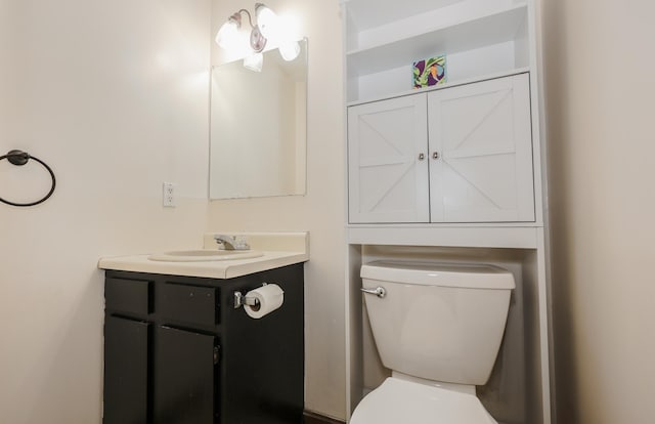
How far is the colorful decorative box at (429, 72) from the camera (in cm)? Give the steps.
Edge pixels: (412, 71), (446, 71)
Physical span ~ 13.3 cm
Span in pixels = 446 - 412 = 34 px
Focal length ~ 300 px
Distance = focal length * physical span / span in pixels = 300 * 13.3 / 34 = 117.4 cm
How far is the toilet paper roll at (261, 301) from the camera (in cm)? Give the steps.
Edge pixels: (244, 310), (283, 290)
Physical span ~ 14.2 cm
Span in pixels = sqrt((283 - 244)**2 + (310 - 290)**2) = 44 px
Distance = focal length * physical span / span in pixels = 300 * 14.2 / 44 = 96.8 cm
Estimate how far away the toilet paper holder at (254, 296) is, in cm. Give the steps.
Edge pixels: (233, 298), (270, 298)
Physical span ~ 11.9 cm
Span in pixels = 270 - 233 = 37 px
Distance = focal length * physical span / span in pixels = 300 * 11.9 / 37 = 96.5 cm
